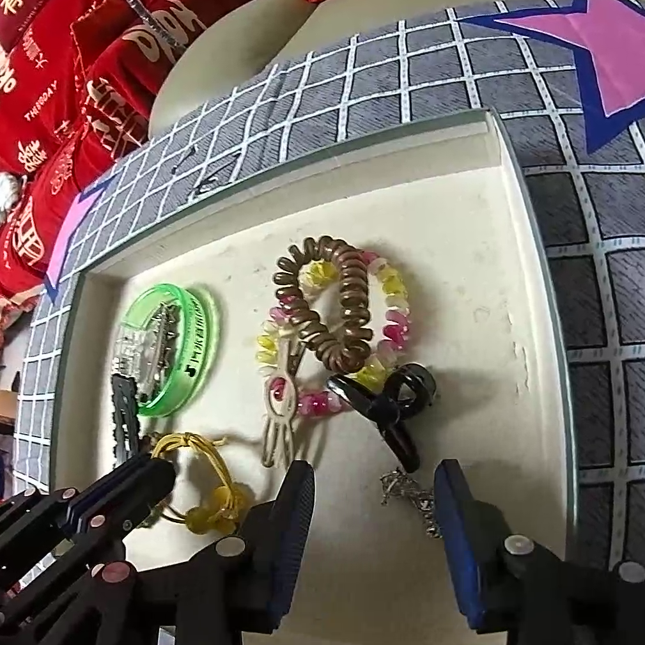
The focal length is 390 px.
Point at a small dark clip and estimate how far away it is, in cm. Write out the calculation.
Pixel: (408, 391)
Opposite edges: (374, 422), (429, 371)
Apparent span = sqrt((429 - 374)^2 + (422 - 371)^2) = 75 px
Real span: about 2.5 cm
Depth = focal length * real span / apparent span = 390 * 2.5 / 75 = 13.0 cm
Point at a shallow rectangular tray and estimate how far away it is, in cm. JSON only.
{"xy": [433, 195], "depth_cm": 16.1}
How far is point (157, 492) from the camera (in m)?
0.149
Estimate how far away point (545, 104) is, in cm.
15.2
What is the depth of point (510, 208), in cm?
14.6
